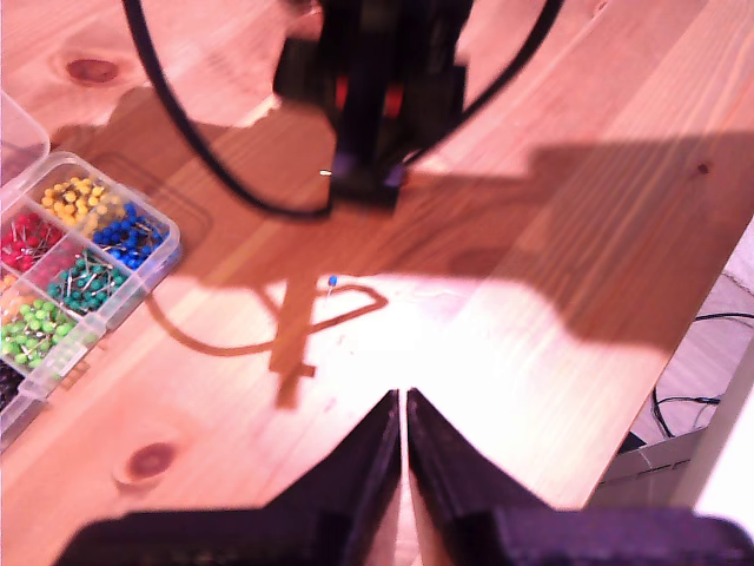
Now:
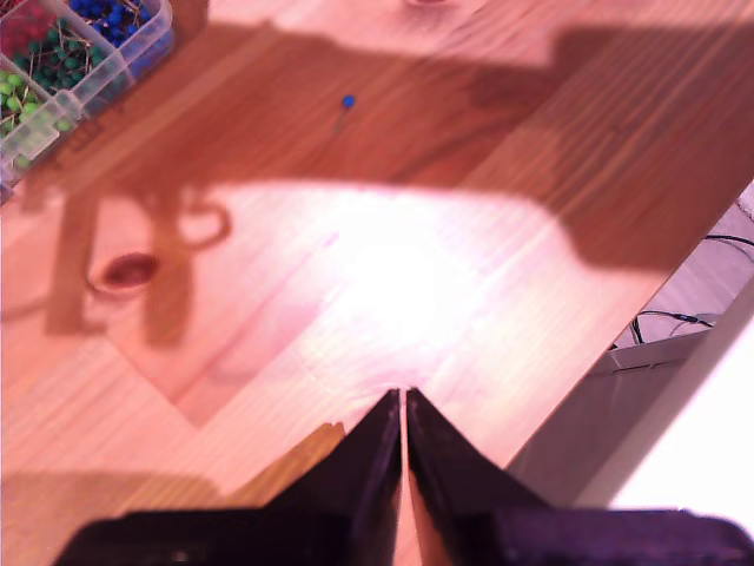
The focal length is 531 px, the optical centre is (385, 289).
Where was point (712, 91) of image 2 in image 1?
[652, 224]
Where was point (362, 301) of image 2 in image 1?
hidden
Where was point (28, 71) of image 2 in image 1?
[60, 297]
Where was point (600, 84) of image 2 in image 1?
[550, 234]
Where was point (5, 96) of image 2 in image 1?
[41, 320]
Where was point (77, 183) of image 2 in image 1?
[102, 386]
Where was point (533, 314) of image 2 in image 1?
[524, 451]
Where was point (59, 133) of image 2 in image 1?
[87, 349]
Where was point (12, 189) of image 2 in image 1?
[46, 400]
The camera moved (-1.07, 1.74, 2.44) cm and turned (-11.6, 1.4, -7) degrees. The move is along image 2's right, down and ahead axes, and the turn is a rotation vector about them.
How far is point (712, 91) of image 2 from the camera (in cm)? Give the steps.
Same point in image 1: (652, 224)
Lens distortion: small
Corrected for the turn = (652, 224) rotated by (11.6, -1.4, 7) degrees = (659, 146)
Shift in y = 146 - 91 = 55 px
Pixels from centre = 146 - 289 = -143 px
Depth = (focal length · move down - pixels from centre · move ahead) / shift = (531 · 1.74 - (-143) · 2.44) / 55 = (923.94 - (-348.92)) / 55 = 1272.86 / 55 = 23.1 cm
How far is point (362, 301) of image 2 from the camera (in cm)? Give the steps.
Same point in image 1: hidden, so can't triangulate
Estimated depth ≈ 19.2 cm
